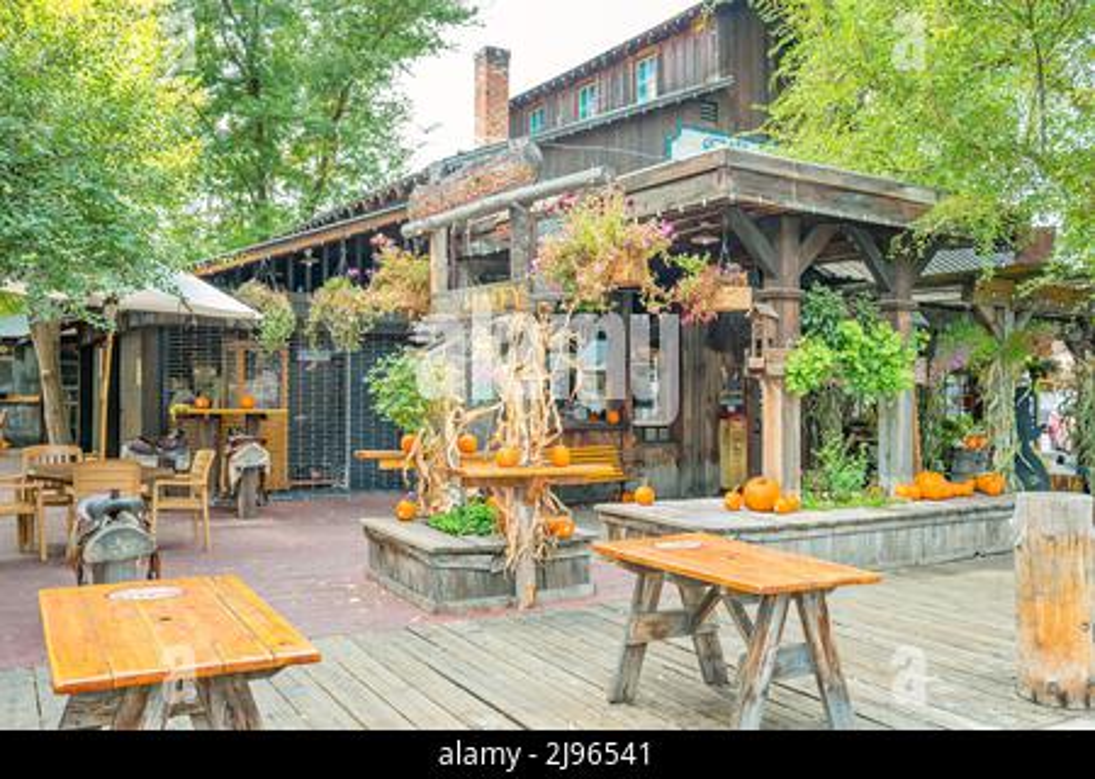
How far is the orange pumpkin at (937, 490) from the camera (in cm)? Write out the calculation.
Opposite edges: (920, 491), (952, 490)
True size ≈ 27.3 cm
Size in the image = sqrt((952 - 920)^2 + (491 - 490)^2) = 32 px
Focal length ≈ 920 px
Distance from the camera = focal length * true size / size in the image = 920 * 27.3 / 32 = 784.9 cm
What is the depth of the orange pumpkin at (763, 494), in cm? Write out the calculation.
Opposite edges: (742, 494), (780, 494)
True size ≈ 29.6 cm
Size in the image = 780 - 742 = 38 px
Distance from the camera = focal length * true size / size in the image = 920 * 29.6 / 38 = 716.6 cm
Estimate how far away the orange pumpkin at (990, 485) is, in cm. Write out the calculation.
Opposite edges: (974, 484), (1006, 484)
True size ≈ 28.8 cm
Size in the image = 1006 - 974 = 32 px
Distance from the camera = focal length * true size / size in the image = 920 * 28.8 / 32 = 828.0 cm
